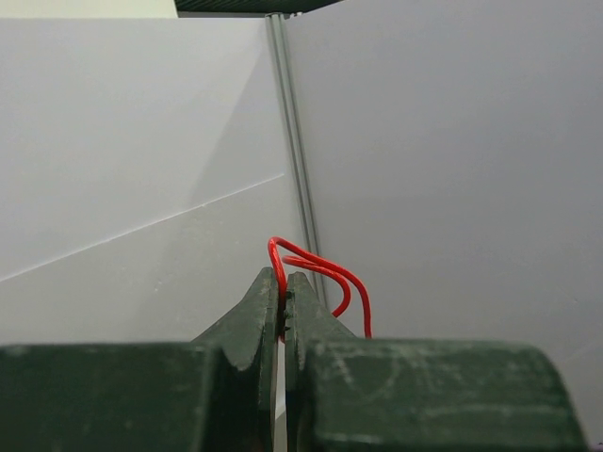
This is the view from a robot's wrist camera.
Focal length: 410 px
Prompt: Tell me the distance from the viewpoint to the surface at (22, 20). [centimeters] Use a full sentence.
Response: The depth of the surface at (22, 20) is 57.1 cm.

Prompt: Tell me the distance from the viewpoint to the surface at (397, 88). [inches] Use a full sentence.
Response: The z-distance from the camera to the surface at (397, 88) is 32.9 in.

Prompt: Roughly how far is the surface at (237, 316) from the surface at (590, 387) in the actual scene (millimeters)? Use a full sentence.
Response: The direct distance between the surface at (237, 316) and the surface at (590, 387) works out to 946 mm.

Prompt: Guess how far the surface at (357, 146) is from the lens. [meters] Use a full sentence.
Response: Seen from the camera, the surface at (357, 146) lies at a depth of 0.934 m.

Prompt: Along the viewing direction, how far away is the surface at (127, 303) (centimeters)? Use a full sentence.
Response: The surface at (127, 303) is at a depth of 72.1 cm.

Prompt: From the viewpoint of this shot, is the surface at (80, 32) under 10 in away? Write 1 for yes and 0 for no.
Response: 0

